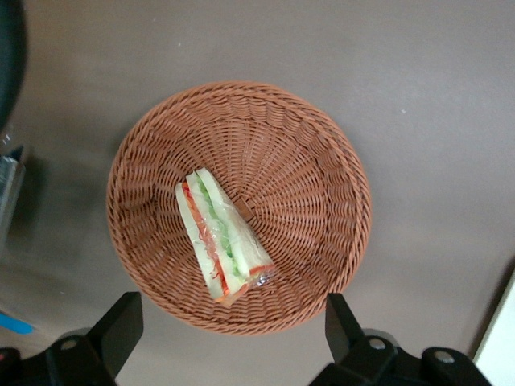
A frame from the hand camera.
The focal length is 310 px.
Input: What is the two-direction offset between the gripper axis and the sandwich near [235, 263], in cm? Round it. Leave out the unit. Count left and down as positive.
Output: 1, 3
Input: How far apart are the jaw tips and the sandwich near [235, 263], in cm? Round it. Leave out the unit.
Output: 13
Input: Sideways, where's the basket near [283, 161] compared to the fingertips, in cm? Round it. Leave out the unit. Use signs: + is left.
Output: -4
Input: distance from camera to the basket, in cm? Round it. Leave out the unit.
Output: 36
